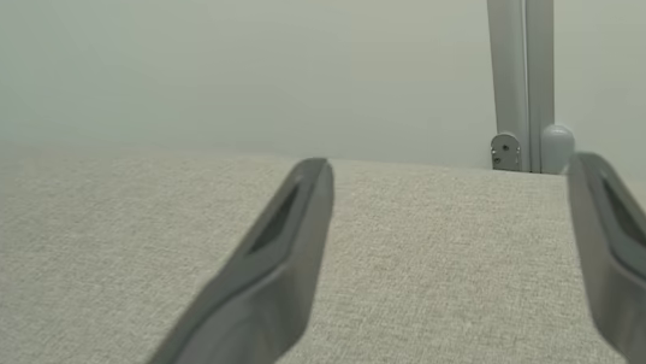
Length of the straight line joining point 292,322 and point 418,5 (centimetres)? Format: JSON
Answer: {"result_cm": 60.7}
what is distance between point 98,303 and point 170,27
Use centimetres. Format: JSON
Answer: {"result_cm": 55.9}
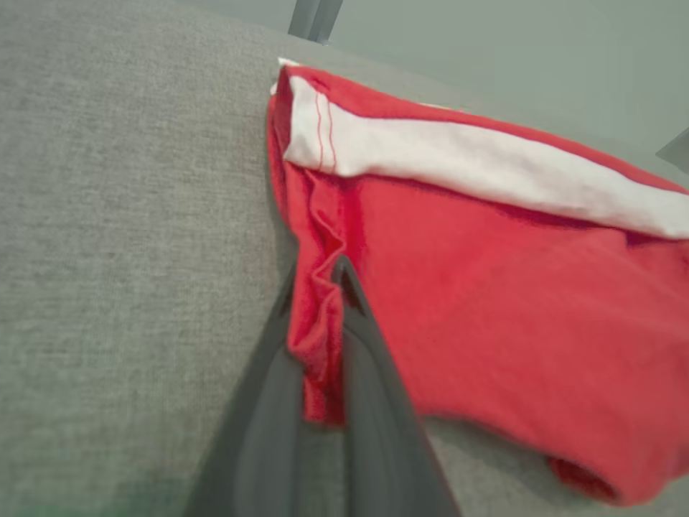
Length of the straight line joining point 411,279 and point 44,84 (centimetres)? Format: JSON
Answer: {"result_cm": 13.6}
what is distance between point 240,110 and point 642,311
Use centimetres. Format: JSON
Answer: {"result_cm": 17.3}
